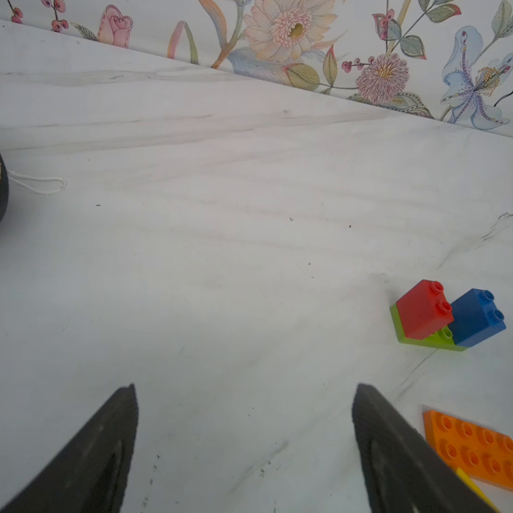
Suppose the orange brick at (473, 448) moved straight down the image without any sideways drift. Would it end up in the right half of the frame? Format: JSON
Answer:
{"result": "yes"}
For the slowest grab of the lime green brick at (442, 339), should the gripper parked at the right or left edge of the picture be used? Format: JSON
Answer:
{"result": "left"}
